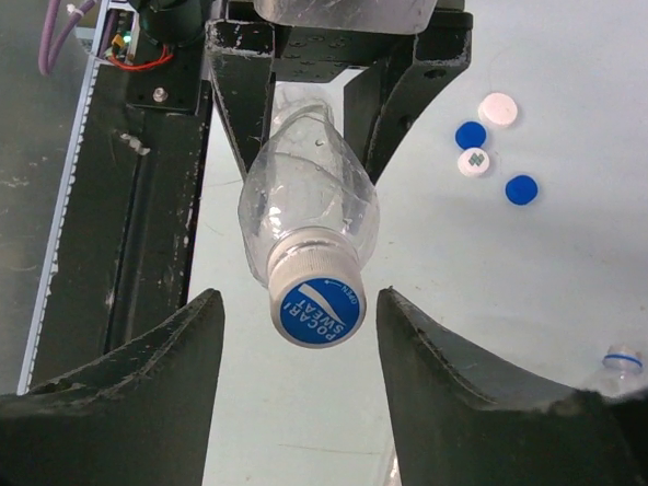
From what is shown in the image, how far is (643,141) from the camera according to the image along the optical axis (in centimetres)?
54.2

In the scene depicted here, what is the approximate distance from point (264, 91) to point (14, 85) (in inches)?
16.80

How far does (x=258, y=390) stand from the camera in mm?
424

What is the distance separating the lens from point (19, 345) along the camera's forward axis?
15.87 inches

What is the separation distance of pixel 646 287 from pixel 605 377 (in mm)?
117

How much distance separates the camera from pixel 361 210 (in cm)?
18.3

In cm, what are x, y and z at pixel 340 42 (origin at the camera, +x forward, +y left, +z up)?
(17.1, -0.6, 7.3)

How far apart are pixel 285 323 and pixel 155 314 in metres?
0.321

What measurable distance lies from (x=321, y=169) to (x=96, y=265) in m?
0.325

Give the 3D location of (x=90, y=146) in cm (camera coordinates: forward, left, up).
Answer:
(45.4, 23.2, 9.6)

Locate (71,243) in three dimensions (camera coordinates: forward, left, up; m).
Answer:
(0.429, 0.237, 0.000)

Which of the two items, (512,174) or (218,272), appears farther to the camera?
(512,174)

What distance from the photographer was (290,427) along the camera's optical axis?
16.53 inches

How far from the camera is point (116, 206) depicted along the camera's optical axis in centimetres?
44.4

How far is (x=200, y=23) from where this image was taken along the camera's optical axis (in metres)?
0.482

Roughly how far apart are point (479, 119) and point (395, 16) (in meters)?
0.450

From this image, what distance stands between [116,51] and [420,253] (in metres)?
0.382

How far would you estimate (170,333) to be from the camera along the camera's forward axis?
0.339ft

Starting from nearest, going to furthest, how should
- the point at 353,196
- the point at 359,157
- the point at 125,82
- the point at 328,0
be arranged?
the point at 328,0 → the point at 353,196 → the point at 359,157 → the point at 125,82

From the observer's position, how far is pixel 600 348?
47.4 cm

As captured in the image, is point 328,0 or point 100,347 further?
point 100,347

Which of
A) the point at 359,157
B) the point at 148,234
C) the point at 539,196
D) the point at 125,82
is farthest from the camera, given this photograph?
the point at 539,196

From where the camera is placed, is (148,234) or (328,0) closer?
(328,0)
